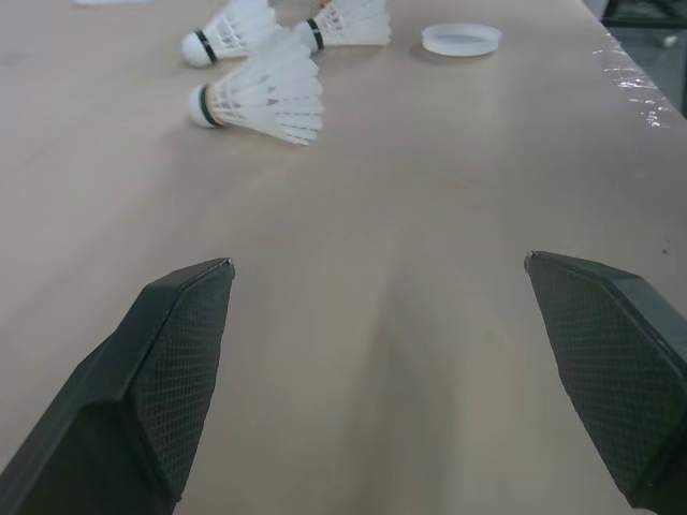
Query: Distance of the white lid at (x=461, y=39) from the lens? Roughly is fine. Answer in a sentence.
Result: The photo places the white lid at (x=461, y=39) at a depth of 368 millimetres.
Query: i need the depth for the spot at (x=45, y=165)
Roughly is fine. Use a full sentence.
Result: The distance from the camera to the spot at (x=45, y=165) comes out to 243 millimetres.
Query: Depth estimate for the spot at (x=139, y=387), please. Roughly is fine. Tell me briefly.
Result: The spot at (x=139, y=387) sits 58 millimetres from the camera.
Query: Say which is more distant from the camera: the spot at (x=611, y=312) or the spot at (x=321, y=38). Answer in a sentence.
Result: Of the two, the spot at (x=611, y=312) and the spot at (x=321, y=38), the farther is the spot at (x=321, y=38).
